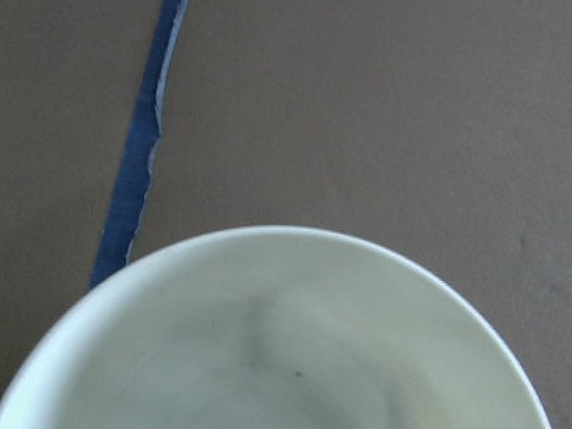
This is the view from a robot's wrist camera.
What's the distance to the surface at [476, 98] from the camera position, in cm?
20.5
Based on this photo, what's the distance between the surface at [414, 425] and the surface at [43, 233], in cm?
11.9
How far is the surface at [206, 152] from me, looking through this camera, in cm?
18.5
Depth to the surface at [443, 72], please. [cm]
20.5
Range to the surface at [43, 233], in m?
0.172
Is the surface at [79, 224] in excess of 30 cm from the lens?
no
